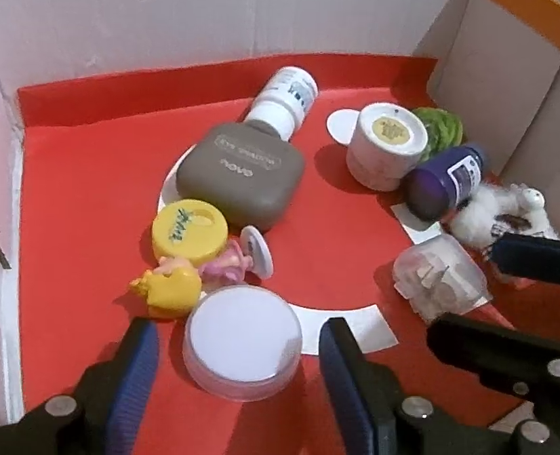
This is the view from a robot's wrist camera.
I'm trying to figure out if the round white-lidded jar seen at <243, 340> or the cardboard box seen at <77, 179> is closer to the camera. Which? Answer in a sentence. The round white-lidded jar is in front.
Range to the spot at pixel <121, 26> (inches)? Answer in a sentence. It's 6.7 inches away.
When you look at this photo, can you tell me which of the two, the spot at pixel <98, 213> or the spot at pixel <553, 241>, is positioned farther away from the camera that took it? Answer in a sentence. It's the spot at pixel <98, 213>.
From the cardboard box seen at <77, 179>, how far is the round white-lidded jar seen at <243, 340> (inches)? Tell me briefly. Just about 4.3 inches.
